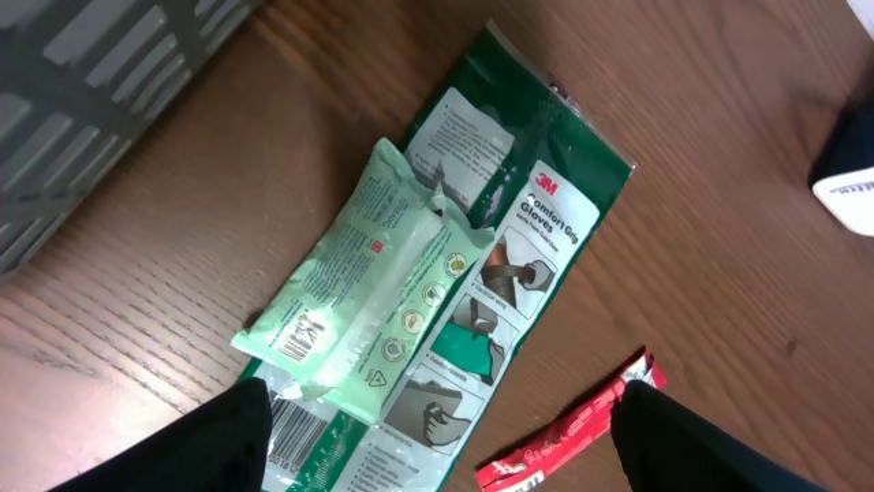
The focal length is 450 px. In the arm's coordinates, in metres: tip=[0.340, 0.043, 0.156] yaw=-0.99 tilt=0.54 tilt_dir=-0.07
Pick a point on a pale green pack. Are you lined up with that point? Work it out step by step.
Pale green pack: pixel (342, 325)
Spot straight below the gripper: (345, 306)
Error right in the picture ≈ -0.002 m
Error up in the picture ≈ -0.010 m
Picture right, in the arm's axes = (cos(yaw), sin(yaw)) = (cos(-0.99), sin(-0.99)) = (0.549, -0.836)
Picture up, in the arm's axes = (-sin(yaw), cos(yaw)) = (0.836, 0.549)
Move = error right × picture right + error up × picture up = -0.002 × (0.549, -0.836) + (-0.010) × (0.836, 0.549) = (-0.009, -0.004) m
Target = tip + move = (0.340, 0.043) + (-0.009, -0.004) = (0.331, 0.039) m
Length of the move = √((-0.009)² + (-0.004)²) = 0.010 m
Lined up (within 0.02 m)? 0.010 < 0.02, so yes
